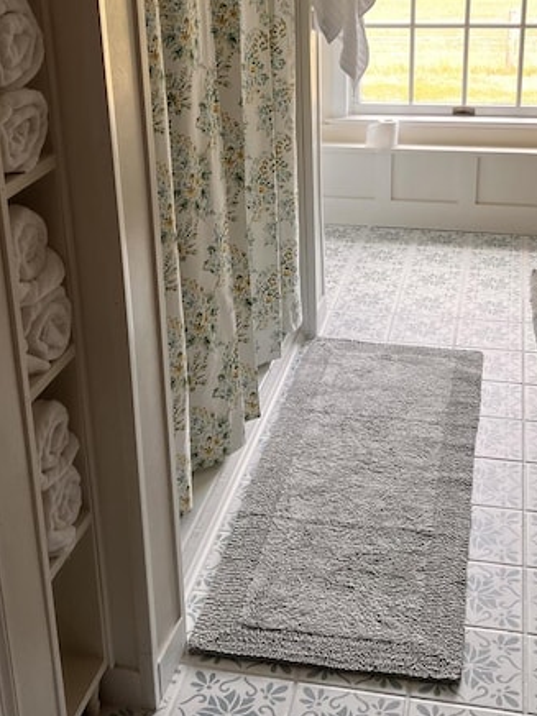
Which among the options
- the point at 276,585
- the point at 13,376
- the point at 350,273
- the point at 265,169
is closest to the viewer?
the point at 13,376

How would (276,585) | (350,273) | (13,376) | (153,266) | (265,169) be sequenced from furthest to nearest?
1. (350,273)
2. (265,169)
3. (276,585)
4. (153,266)
5. (13,376)

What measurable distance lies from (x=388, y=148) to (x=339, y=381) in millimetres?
1528

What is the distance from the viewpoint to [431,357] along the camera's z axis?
3344 millimetres

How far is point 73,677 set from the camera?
77.2 inches

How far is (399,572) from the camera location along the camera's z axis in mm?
2399

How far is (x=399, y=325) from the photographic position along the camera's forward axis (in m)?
3.60

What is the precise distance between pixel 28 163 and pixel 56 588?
0.88m

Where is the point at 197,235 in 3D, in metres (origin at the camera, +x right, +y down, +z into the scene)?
(-0.17, -0.29, 2.33)

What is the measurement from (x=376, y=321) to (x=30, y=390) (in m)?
2.20

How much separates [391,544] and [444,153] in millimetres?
2301

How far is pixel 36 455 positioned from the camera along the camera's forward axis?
1.61 m

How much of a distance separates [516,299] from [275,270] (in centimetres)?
123

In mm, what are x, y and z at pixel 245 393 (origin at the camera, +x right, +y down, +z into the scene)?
(-63, 92, 2745)

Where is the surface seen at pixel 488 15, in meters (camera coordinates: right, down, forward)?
(0.96, -1.49, 4.18)

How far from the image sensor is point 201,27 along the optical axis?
2.25 m

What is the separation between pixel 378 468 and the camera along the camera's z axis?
2.77 m

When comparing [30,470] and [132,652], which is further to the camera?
[132,652]

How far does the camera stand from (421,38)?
4.30 meters

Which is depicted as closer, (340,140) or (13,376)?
(13,376)

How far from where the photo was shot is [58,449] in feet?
5.77

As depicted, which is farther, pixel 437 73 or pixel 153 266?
pixel 437 73

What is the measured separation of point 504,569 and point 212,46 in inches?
56.6
